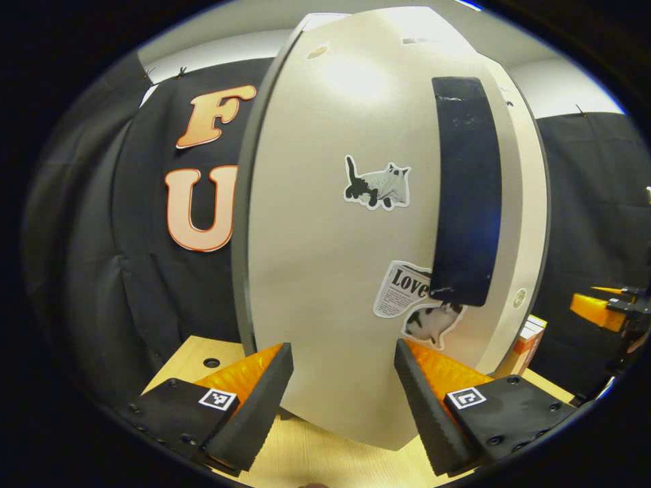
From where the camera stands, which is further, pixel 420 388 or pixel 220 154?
pixel 220 154

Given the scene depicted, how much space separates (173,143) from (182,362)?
873 mm

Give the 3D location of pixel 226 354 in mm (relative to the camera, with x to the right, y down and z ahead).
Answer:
(-345, 420, 589)

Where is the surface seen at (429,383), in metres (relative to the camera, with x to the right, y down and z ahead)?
(0.050, 0.080, 0.078)

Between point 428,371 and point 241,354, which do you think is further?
point 241,354

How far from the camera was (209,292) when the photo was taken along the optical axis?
0.691m

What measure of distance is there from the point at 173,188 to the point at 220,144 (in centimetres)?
24.1

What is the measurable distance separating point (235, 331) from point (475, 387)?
2.780 feet

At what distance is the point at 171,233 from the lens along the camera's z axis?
640mm

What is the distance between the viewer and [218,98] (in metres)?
0.596

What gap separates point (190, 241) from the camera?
0.651 m

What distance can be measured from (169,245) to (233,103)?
0.648 m

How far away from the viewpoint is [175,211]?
62.6 cm

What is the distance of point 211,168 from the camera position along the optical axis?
0.616 meters

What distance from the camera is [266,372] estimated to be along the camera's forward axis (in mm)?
100

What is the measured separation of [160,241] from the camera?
2.109 feet

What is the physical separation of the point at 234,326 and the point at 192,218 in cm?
47.0

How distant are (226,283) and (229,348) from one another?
0.873 feet

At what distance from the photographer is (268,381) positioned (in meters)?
0.089

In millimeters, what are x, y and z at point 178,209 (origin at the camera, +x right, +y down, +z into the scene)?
(-521, -138, 626)

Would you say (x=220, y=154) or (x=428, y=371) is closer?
(x=428, y=371)
